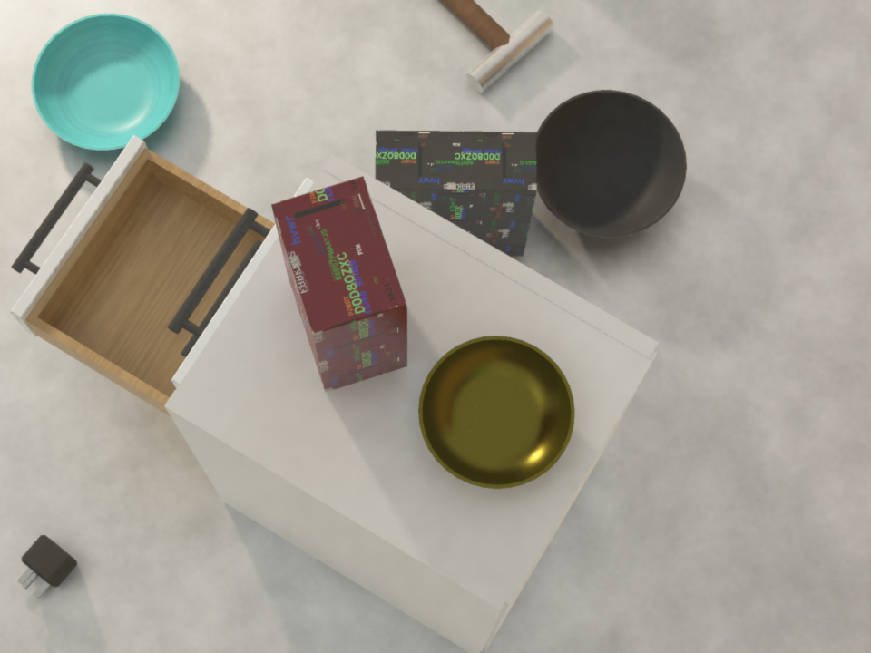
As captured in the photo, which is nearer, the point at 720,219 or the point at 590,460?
the point at 590,460

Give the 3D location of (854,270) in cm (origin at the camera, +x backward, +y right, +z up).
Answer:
(-186.3, 44.9, 6.0)

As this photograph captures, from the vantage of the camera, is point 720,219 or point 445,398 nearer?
point 445,398

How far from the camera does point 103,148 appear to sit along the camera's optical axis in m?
1.851

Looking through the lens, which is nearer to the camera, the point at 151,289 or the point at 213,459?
the point at 213,459

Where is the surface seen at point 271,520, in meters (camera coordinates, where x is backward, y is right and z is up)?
(-1.678, -0.158, -0.187)

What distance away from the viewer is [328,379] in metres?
1.326

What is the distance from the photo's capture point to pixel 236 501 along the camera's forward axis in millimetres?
1714

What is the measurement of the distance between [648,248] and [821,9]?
348 mm

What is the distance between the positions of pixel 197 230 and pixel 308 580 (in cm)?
37.9

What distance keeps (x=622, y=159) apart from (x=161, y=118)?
500 mm

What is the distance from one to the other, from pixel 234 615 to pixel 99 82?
1.978ft

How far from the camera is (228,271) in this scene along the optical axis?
5.426 ft

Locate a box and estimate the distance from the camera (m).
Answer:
[343, 283], 1.202 m

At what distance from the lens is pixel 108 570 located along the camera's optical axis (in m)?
1.767

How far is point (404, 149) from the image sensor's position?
1.670 meters

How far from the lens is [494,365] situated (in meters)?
1.361

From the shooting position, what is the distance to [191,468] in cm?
179.6
